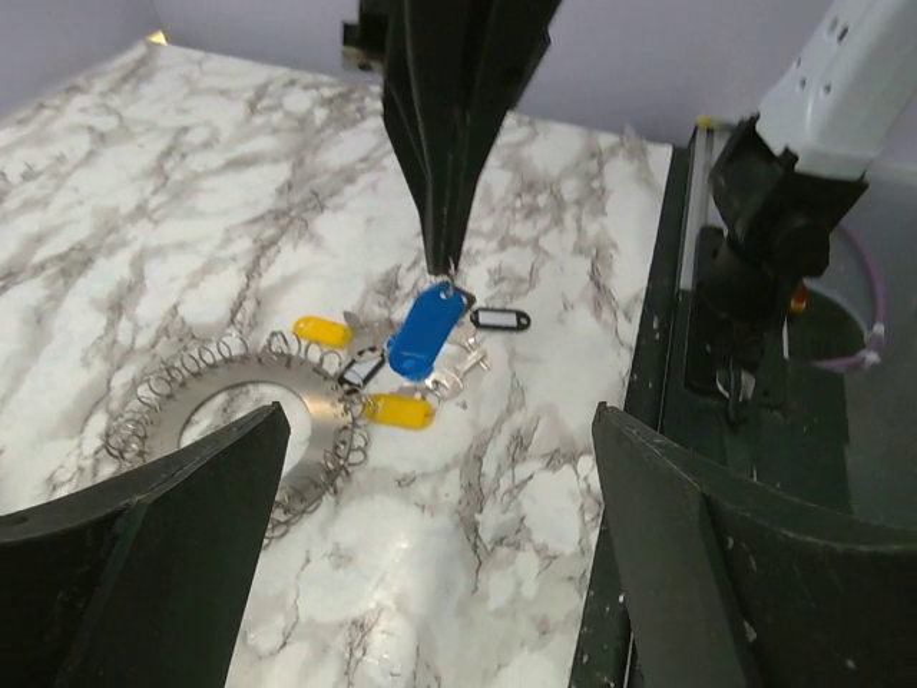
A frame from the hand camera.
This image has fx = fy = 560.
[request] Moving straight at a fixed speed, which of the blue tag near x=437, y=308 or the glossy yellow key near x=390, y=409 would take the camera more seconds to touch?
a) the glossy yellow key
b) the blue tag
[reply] a) the glossy yellow key
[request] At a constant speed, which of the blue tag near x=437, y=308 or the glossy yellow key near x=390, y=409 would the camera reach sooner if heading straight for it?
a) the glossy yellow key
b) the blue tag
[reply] b) the blue tag
